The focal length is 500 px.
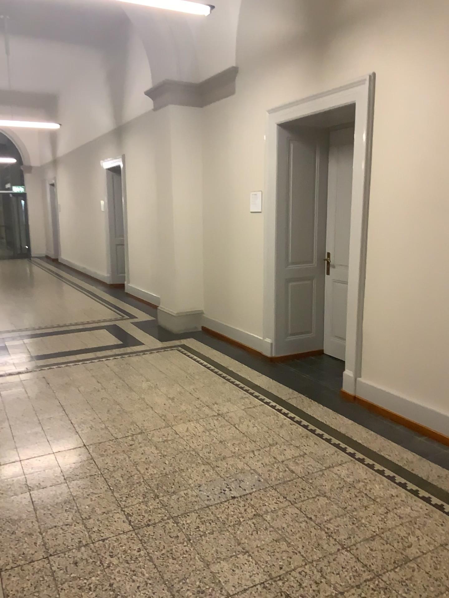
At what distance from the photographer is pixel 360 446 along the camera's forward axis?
324cm

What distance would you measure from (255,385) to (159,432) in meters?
1.19

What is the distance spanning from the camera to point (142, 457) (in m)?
3.11

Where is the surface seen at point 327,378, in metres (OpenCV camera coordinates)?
(0.95, 0.79, 4.57)

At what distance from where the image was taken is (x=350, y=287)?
3.94 metres

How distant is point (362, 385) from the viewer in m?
3.98

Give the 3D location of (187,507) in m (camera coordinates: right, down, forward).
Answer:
(-0.19, 1.12, 2.59)

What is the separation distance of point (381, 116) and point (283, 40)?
1490 mm

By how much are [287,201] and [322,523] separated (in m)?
3.07

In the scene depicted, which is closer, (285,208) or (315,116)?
(315,116)

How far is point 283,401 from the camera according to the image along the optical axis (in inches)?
159

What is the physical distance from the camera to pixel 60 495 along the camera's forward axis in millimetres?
2705

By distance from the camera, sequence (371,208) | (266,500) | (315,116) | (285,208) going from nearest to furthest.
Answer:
(266,500), (371,208), (315,116), (285,208)

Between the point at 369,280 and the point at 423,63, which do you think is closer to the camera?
the point at 423,63

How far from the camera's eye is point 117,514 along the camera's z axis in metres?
2.54

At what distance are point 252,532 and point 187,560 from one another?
35 centimetres

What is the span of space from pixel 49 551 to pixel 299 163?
3936 millimetres

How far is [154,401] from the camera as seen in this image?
403 cm

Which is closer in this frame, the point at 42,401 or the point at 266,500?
the point at 266,500

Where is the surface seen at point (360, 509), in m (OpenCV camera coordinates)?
(0.71, 1.12, 2.57)

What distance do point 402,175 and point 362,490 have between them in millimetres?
2101

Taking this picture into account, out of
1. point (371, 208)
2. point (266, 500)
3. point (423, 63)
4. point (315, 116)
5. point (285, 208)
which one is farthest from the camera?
point (285, 208)

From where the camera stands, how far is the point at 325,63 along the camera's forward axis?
4.09 metres
